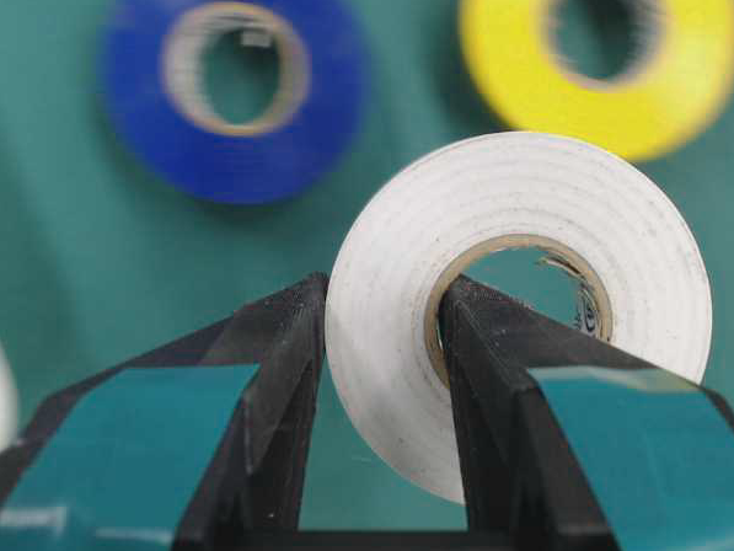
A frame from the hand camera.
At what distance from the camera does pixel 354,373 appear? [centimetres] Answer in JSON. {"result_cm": 14.4}
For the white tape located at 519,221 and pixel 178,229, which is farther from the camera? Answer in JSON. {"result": "pixel 178,229"}
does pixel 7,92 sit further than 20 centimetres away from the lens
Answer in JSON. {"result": true}
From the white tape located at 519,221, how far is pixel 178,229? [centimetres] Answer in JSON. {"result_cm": 13.6}
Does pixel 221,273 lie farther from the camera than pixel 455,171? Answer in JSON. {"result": true}
